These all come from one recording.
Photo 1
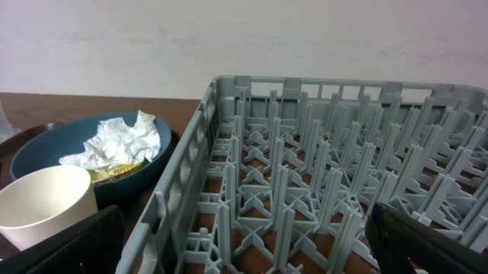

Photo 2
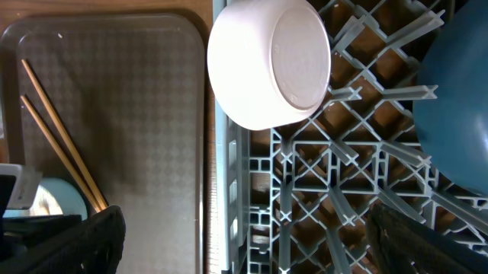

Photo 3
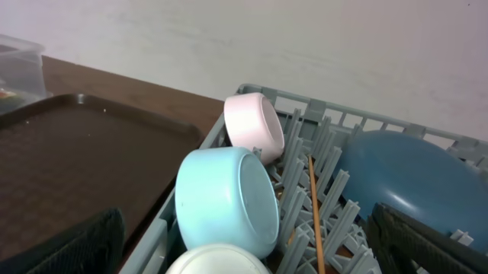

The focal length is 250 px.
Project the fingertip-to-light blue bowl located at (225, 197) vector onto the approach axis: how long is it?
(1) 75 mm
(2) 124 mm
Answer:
(1)
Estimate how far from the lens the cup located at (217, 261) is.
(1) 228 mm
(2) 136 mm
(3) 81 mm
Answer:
(2)
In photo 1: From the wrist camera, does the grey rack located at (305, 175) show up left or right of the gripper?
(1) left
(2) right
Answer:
(2)
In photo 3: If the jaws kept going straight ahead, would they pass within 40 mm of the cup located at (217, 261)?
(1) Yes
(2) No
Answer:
(2)
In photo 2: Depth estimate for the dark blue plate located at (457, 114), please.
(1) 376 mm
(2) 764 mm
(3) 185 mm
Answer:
(3)
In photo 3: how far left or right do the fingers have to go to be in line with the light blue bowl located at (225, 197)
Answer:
12 mm to the left.
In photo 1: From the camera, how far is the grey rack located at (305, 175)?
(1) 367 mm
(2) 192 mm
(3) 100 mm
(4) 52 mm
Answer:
(1)
